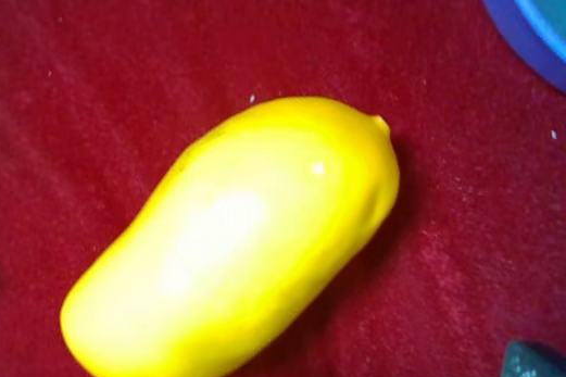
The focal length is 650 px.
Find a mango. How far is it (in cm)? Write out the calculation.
Location: (273, 199)
Edges: (163, 178), (302, 308)
Size in the image = √((302 − 163)² + (308 − 178)²) = 190 px
Real size ≈ 5.7 cm
Distance from the camera = focal length × real size / size in the image = 650 × 5.7 / 190 = 19.5 cm
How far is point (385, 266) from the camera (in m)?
0.232
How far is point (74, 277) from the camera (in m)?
0.245
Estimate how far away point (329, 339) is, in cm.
23.7
